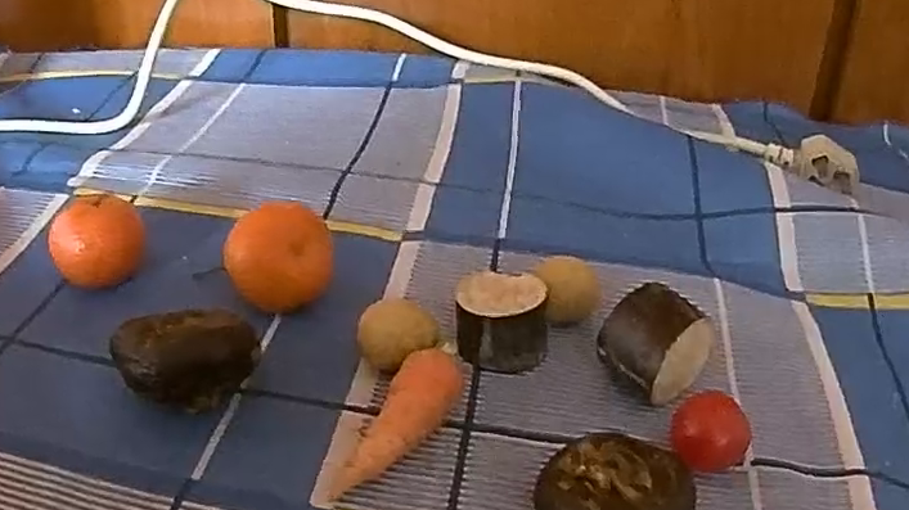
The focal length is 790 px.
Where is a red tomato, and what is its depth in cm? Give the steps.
Location: (707, 429)
Endpoints: (710, 392), (710, 472)
Size in the image = 472 - 392 = 80 px
Real size ≈ 2.5 cm
Depth = focal length × real size / size in the image = 790 × 2.5 / 80 = 24.7 cm
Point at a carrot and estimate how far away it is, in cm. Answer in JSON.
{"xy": [428, 383], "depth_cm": 24.7}
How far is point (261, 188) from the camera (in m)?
0.368
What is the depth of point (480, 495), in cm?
23.2
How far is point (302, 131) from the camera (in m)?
0.419
